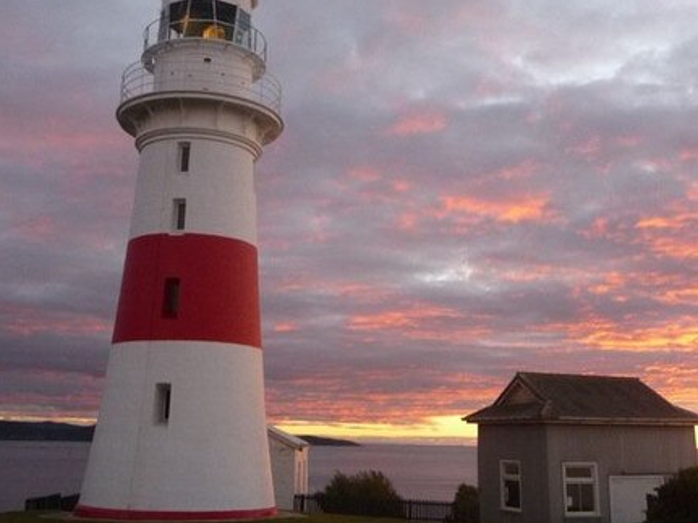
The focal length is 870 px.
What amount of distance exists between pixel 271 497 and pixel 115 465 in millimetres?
4197

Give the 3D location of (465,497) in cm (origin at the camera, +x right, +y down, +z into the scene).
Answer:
(472, 959, 3545)

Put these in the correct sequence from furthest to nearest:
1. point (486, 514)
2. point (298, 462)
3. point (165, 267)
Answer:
1. point (298, 462)
2. point (486, 514)
3. point (165, 267)

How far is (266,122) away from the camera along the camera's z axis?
24.1m

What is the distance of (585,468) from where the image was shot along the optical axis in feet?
83.0

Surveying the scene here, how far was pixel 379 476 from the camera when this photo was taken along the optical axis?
39.9 meters

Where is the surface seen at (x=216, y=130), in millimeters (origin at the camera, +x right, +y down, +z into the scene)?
(-3535, -3489, 23027)

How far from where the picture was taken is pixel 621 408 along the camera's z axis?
86.5 feet

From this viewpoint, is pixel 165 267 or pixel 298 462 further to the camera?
pixel 298 462

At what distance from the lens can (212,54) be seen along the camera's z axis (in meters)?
23.2

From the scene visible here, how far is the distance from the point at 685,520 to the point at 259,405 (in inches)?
446

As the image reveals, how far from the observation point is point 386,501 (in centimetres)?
3159

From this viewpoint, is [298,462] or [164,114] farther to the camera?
[298,462]

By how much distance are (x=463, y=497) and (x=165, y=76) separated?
21.3m

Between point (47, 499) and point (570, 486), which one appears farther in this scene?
point (47, 499)

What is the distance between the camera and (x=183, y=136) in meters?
23.0

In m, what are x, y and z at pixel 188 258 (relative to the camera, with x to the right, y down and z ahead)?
(-4.09, -0.08, 22.07)

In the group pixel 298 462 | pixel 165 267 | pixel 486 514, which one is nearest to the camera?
pixel 165 267

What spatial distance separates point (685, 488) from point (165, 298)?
14321 millimetres

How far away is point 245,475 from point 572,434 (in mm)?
9653

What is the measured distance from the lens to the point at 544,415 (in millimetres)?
24534

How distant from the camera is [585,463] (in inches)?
994

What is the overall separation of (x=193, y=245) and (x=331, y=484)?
20.7 m
